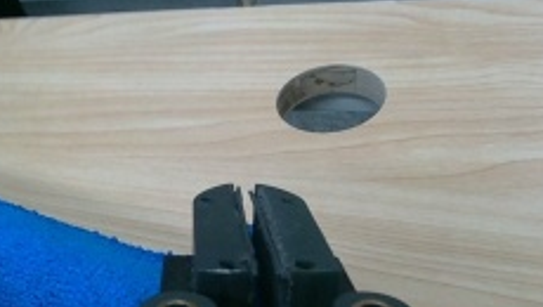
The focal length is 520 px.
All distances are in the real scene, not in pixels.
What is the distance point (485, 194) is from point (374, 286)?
5.6cm

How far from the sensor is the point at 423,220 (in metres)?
0.19

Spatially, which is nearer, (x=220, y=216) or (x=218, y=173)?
(x=220, y=216)

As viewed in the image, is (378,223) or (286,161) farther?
(286,161)

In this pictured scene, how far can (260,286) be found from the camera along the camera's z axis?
8.5cm

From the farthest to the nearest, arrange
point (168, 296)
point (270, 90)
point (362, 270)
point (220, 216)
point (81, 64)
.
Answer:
point (81, 64) → point (270, 90) → point (362, 270) → point (220, 216) → point (168, 296)

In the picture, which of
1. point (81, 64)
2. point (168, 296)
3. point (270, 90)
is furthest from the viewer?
point (81, 64)

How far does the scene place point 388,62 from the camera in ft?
0.86

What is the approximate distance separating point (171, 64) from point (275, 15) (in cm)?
6.8

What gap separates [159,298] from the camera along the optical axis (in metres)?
0.07

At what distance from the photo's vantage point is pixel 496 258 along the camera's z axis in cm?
17.6

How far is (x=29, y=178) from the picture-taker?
24.3 centimetres

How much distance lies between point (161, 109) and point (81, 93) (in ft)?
0.20

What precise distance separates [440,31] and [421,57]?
0.90 inches

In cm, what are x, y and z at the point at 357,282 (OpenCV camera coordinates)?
(2.9, 4.4, 17.6)

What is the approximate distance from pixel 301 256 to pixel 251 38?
234 millimetres

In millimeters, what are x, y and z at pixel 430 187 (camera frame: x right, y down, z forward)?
(59, 13, 202)

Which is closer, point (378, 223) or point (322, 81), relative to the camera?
point (378, 223)

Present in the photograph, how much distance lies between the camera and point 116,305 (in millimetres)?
109

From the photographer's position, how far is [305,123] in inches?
9.58

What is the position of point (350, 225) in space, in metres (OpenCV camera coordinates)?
(0.029, 0.027, 0.194)

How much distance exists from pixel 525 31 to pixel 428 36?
0.136 feet

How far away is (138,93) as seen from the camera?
28.0 cm
